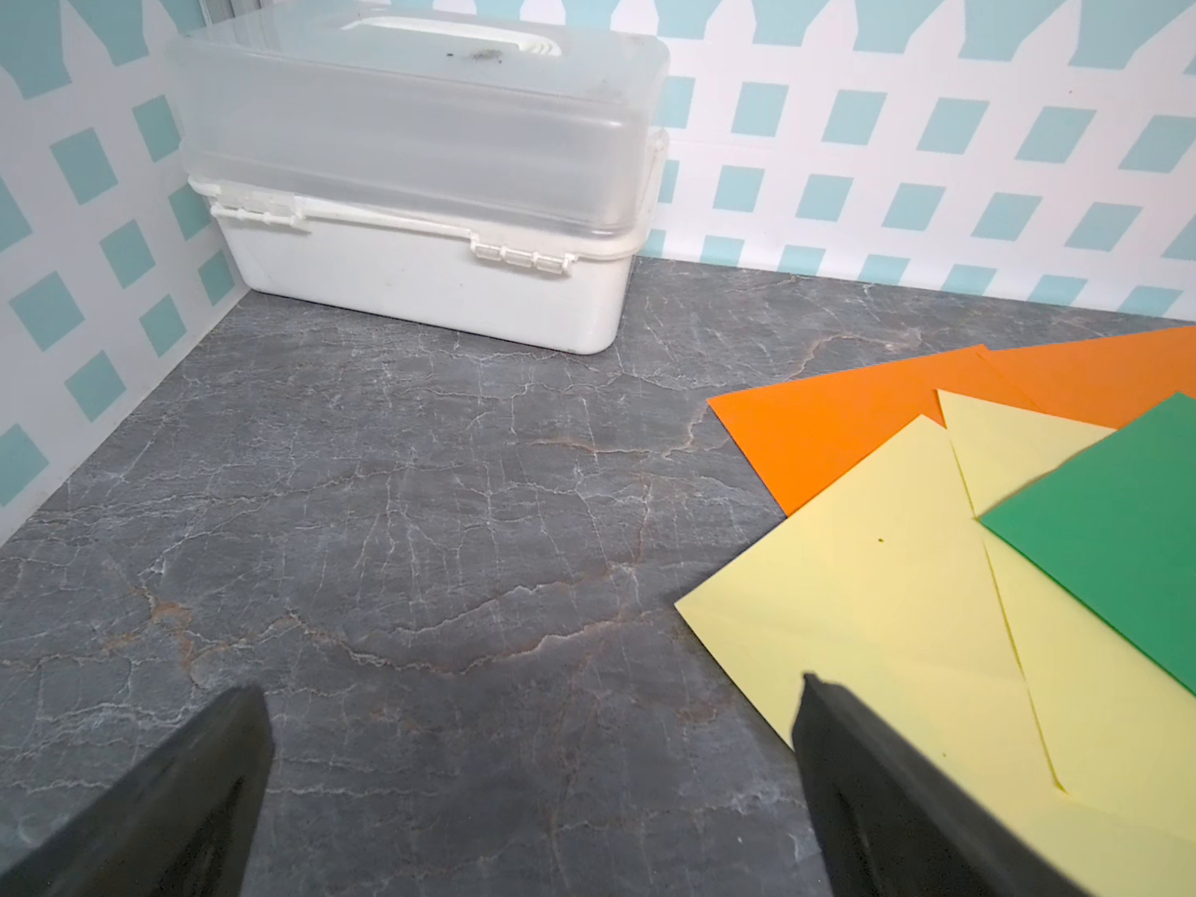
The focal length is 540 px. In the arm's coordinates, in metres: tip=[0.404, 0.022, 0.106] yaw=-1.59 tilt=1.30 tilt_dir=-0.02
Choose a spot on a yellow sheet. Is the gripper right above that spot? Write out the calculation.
Yellow sheet: at (842, 604)
Spot straight below the gripper: (520, 862)
Error right in the image ≈ 0.131 m
Error up in the image ≈ 0.079 m
Image right, in the arm's axes = (cos(yaw), sin(yaw)) = (cos(-1.59), sin(-1.59)) = (-0.019, -1.000)
Image up, in the arm's axes = (-sin(yaw), cos(yaw)) = (1.000, -0.019)
Move = error right × image right + error up × image up = 0.131 × (-0.019, -1.000) + 0.079 × (1.000, -0.019) = (0.077, -0.133) m
Target = tip + move = (0.404, 0.022) + (0.077, -0.133) = (0.481, -0.111) m
Length of the move = √(0.077² + (-0.133)²) = 0.154 m
Lined up (within 0.02 m)? 0.154 ≥ 0.02, so no
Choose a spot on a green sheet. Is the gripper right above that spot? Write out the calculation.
Green sheet: at (1156, 523)
Spot straight below the gripper: (520, 862)
Error right in the image ≈ 0.292 m
Error up in the image ≈ 0.116 m
Image right, in the arm's axes = (cos(yaw), sin(yaw)) = (cos(-1.59), sin(-1.59)) = (-0.019, -1.000)
Image up, in the arm's axes = (-sin(yaw), cos(yaw)) = (1.000, -0.019)
Move = error right × image right + error up × image up = 0.292 × (-0.019, -1.000) + 0.116 × (1.000, -0.019) = (0.110, -0.294) m
Target = tip + move = (0.404, 0.022) + (0.110, -0.294) = (0.514, -0.272) m
Length of the move = √(0.110² + (-0.294)²) = 0.314 m
Lined up (within 0.02 m)? 0.314 ≥ 0.02, so no
